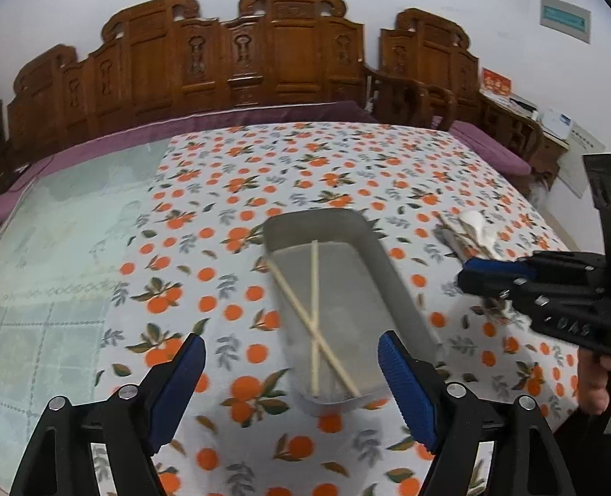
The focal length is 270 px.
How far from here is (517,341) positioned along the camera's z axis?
0.832ft

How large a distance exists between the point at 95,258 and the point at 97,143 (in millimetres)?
1057

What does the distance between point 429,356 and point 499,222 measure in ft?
1.232

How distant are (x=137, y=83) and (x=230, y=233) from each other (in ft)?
3.998

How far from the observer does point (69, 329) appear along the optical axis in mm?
234

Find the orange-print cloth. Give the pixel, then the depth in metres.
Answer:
(213, 211), 0.392 metres

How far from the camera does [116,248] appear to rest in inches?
13.03

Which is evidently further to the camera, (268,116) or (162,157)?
(268,116)

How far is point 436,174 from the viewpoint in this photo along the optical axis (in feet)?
1.720

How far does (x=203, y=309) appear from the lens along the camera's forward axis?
272 millimetres

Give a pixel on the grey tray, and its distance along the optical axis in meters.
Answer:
(386, 273), 0.276 meters

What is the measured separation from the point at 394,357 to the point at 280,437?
159mm

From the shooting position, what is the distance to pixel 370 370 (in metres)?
0.233

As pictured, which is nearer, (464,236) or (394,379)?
(394,379)

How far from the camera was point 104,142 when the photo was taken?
938 millimetres

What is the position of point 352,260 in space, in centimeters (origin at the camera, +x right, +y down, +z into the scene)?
(5.7, 1.5, 33.0)

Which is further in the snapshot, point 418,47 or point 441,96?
point 418,47

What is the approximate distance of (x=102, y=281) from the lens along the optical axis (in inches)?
11.36

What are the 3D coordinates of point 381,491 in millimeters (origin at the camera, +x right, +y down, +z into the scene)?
(67, 199, 151)
